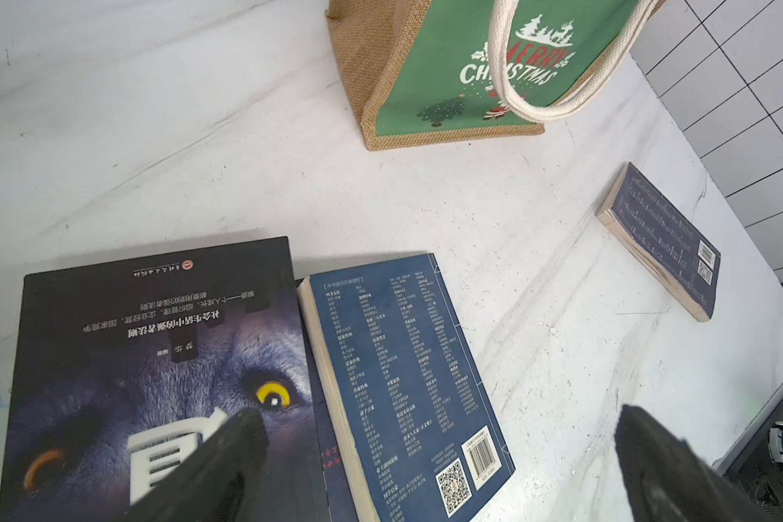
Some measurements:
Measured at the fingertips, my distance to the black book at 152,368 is 0.20 m.
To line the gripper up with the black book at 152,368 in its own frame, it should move 0.16 m left and 0.08 m down.
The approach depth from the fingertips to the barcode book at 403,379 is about 0.12 m.
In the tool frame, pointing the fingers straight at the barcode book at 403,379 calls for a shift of 0.02 m left and 0.12 m down.
